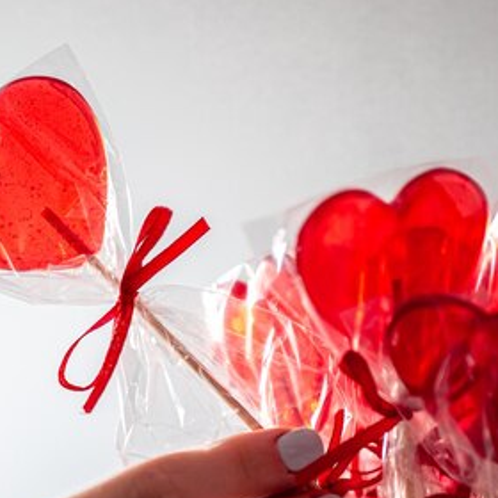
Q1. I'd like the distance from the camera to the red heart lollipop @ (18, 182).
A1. 51 cm.

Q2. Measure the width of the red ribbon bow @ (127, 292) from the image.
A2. 3 cm.

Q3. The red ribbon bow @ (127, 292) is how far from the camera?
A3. 50 cm.

